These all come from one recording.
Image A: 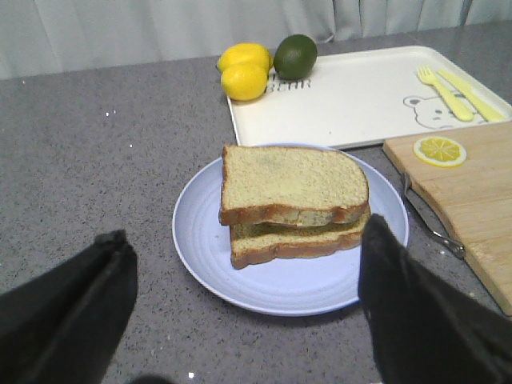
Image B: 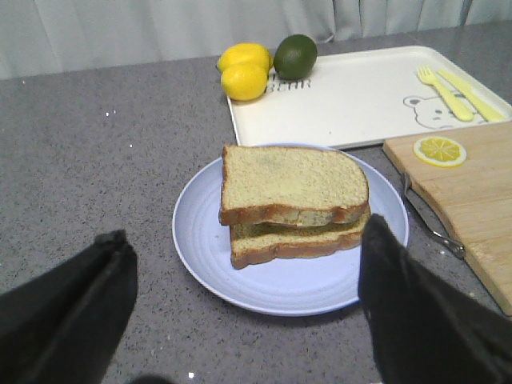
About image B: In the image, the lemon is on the right.
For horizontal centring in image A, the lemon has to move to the left.
